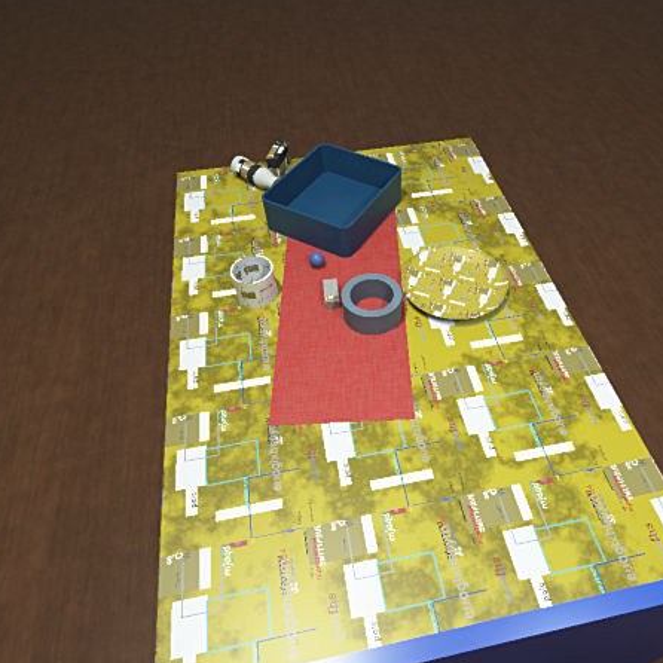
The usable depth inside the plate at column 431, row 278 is 1.6 cm.
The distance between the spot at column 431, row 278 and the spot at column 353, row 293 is 16.0 cm.
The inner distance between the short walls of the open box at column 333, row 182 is 22.1 cm.
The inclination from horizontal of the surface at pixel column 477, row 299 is 1 deg.
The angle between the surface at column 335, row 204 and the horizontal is 0 deg.
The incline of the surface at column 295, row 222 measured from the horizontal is 90 deg.
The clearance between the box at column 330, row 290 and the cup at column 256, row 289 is 8.5 cm.
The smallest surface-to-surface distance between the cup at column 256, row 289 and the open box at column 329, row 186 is 12.0 cm.
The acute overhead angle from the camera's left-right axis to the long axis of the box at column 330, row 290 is 85 deg.
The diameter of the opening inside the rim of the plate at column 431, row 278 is 19.4 cm.
